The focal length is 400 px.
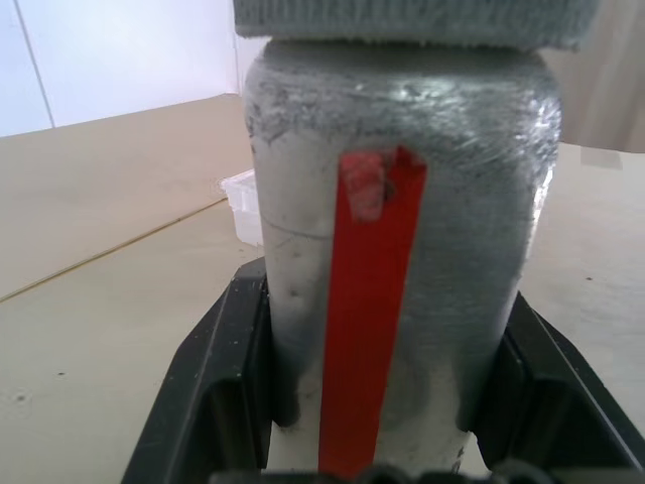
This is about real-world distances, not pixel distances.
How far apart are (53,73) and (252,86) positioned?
637 millimetres

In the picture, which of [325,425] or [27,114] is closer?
[325,425]

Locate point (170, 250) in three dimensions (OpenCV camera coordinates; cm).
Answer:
(-9.6, 0.4, 25.3)

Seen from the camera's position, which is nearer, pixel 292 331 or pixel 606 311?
pixel 292 331

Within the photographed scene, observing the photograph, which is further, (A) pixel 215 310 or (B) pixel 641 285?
(B) pixel 641 285

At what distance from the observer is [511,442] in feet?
0.208

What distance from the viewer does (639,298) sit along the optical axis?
0.689 ft

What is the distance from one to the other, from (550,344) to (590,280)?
0.199 m

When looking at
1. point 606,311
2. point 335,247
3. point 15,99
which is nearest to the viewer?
point 335,247

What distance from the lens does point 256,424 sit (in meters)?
0.063

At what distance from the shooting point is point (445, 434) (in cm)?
7.0

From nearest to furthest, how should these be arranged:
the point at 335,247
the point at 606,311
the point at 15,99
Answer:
the point at 335,247
the point at 606,311
the point at 15,99

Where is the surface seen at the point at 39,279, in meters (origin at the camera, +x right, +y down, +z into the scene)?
(-0.165, 0.020, 0.229)

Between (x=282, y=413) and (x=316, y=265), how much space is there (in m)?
0.033

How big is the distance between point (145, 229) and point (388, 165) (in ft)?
0.841

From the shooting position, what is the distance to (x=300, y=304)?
0.198ft

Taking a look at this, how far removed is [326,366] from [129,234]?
0.247 meters

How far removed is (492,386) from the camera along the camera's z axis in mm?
67

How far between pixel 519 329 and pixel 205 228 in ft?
0.790

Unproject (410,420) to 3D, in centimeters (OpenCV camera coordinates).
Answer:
(1.5, 3.0, 6.7)

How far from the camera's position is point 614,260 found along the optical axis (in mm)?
242

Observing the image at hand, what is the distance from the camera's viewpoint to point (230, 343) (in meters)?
0.063

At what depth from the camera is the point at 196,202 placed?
0.310 m
